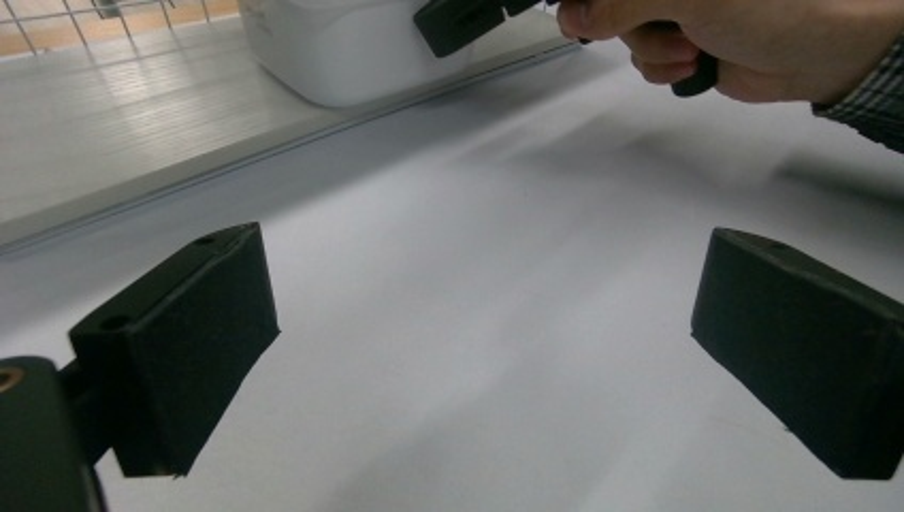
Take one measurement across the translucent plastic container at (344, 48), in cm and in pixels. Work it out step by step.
Real size: about 12.8 cm
Edge pixels: (254, 53), (470, 53)
Size in the image = 470 - 254 = 216 px
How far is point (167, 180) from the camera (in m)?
0.21
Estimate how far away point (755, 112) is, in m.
0.33
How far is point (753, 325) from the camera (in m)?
0.08
